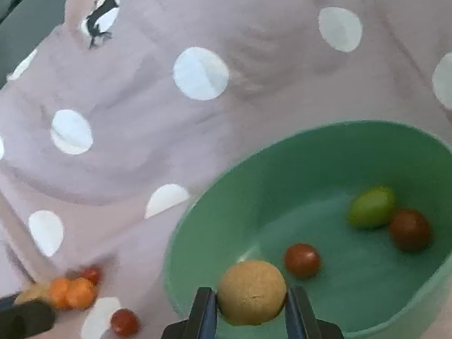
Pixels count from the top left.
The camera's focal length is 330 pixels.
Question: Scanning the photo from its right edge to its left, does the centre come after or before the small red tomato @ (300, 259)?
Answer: after

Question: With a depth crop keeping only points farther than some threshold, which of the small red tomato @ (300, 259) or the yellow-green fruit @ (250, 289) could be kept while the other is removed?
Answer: the small red tomato

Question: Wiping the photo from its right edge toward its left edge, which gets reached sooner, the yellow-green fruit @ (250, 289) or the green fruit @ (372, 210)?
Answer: the green fruit

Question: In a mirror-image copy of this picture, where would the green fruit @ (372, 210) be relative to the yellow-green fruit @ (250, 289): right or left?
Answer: left

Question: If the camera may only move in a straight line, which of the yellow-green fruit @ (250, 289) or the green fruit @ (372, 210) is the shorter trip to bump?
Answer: the yellow-green fruit

